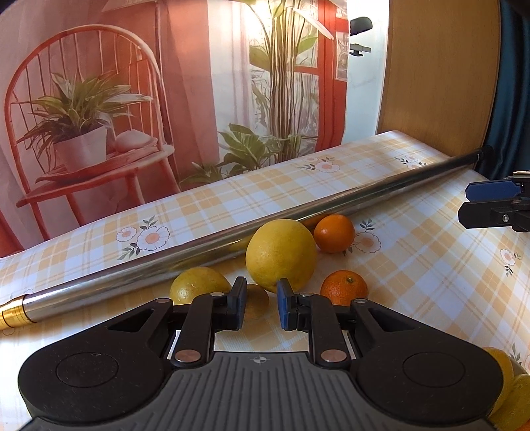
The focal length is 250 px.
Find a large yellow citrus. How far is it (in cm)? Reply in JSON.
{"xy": [280, 254], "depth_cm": 17.1}
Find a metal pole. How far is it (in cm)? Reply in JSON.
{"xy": [212, 249], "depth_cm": 20.6}
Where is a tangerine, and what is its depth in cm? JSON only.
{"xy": [345, 287], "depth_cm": 16.5}
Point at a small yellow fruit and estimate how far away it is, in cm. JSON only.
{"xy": [257, 300], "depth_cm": 17.3}
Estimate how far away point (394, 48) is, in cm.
41.6
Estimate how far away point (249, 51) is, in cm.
47.2
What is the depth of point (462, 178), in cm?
34.2
